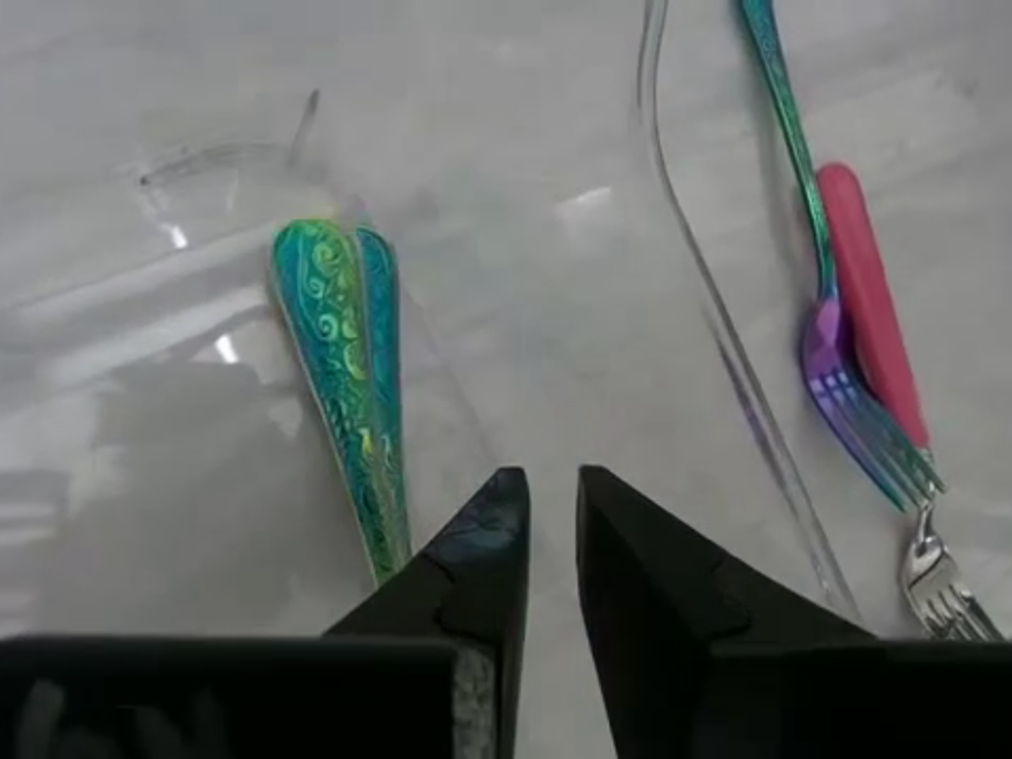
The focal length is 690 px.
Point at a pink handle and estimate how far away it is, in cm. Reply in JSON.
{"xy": [865, 294], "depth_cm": 22.0}
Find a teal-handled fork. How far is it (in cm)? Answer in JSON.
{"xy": [865, 429], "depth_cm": 21.9}
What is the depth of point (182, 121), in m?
0.147
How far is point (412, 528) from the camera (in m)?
0.164
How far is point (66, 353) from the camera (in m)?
0.137
